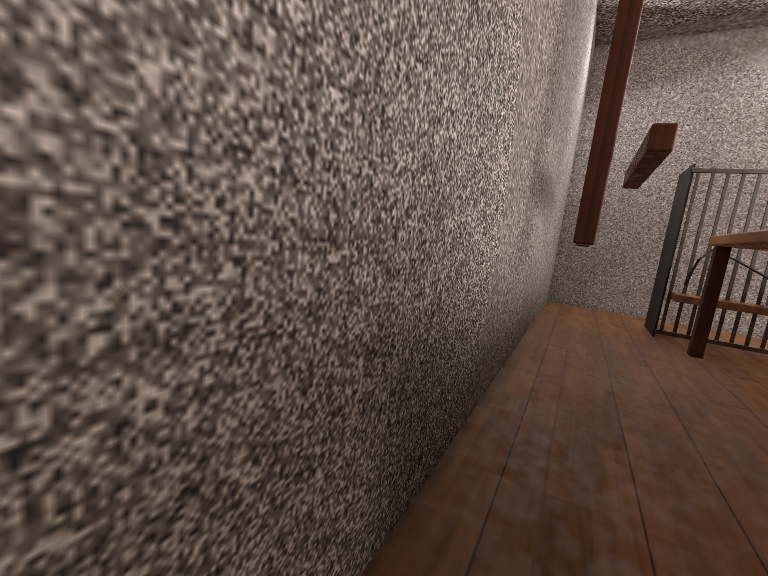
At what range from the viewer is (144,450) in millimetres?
239

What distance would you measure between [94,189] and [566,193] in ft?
13.240

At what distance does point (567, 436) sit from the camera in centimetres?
113.4

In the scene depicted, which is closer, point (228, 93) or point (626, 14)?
point (228, 93)

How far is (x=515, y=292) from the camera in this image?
1.642 m

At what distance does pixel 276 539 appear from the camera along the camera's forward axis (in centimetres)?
38.3

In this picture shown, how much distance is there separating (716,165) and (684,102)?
62.7cm

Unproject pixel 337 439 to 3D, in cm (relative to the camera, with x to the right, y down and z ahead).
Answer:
(-5.9, 19.1, 45.9)

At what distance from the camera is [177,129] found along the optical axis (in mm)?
222

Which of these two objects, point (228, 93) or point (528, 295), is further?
point (528, 295)

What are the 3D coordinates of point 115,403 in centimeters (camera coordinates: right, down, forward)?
(-16.1, 6.9, 21.8)

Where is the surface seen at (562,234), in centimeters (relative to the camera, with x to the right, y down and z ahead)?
(185.7, -55.6, 378.2)

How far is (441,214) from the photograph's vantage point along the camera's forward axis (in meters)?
0.645

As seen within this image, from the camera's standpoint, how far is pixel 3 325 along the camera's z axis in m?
0.169

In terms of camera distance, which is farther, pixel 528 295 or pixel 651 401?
pixel 528 295

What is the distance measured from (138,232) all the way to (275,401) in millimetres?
196

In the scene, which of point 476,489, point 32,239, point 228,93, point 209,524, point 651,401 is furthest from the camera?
point 651,401

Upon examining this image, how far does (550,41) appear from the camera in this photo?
1.315 metres

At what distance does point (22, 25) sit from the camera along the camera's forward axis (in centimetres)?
15.7

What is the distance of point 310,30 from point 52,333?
0.286m

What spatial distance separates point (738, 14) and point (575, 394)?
353.3 cm

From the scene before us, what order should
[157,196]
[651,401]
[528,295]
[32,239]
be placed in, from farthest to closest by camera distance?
[528,295] > [651,401] > [157,196] > [32,239]

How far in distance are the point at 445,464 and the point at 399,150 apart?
2.590 feet
